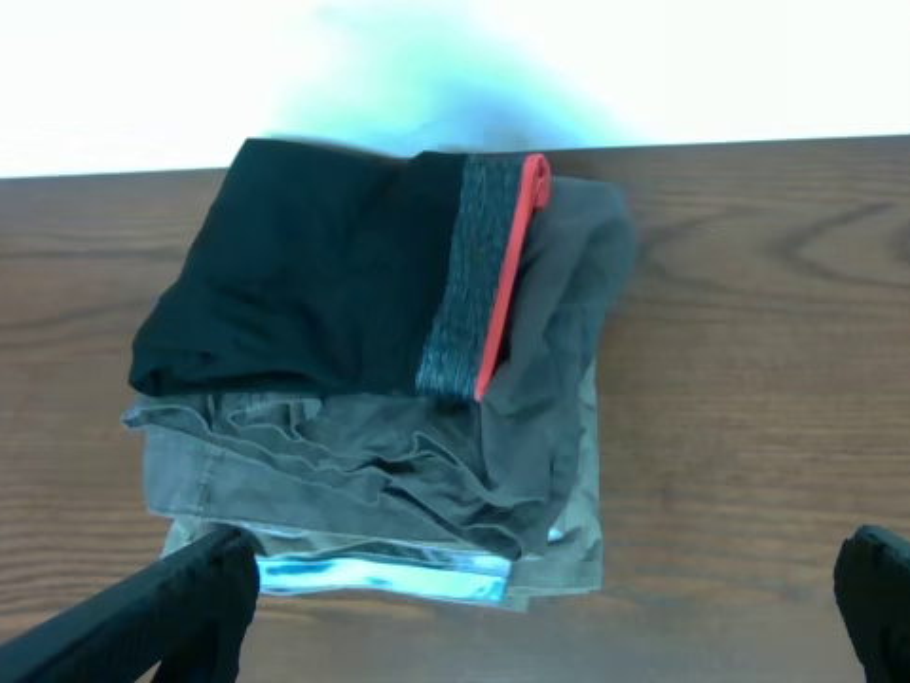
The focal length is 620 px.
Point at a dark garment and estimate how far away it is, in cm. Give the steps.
Pixel: (340, 293)
Edge pixels: (185, 266), (513, 285)
Size in the image = √((513 − 185)² + (285 − 266)²) = 329 px
Physical size ≈ 20.3 cm
Distance from the camera = focal length × physical size / size in the image = 620 × 20.3 / 329 = 38.3 cm
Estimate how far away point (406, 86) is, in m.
0.438
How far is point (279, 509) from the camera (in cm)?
35.6
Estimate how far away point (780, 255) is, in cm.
47.7
